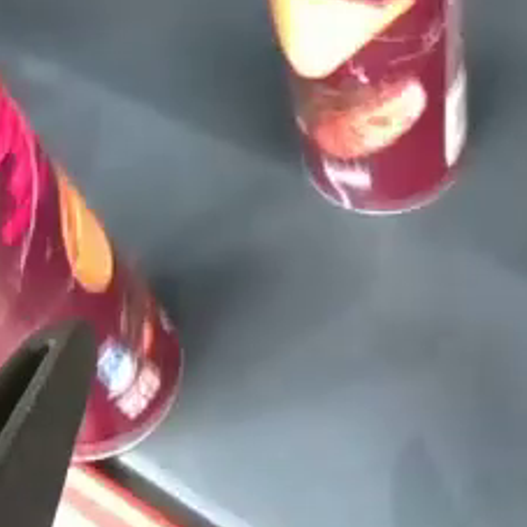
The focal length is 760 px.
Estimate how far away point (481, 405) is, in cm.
23.8
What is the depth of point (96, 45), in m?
0.340
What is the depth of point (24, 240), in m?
0.180
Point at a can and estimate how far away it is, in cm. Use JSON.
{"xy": [365, 3], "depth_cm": 20.9}
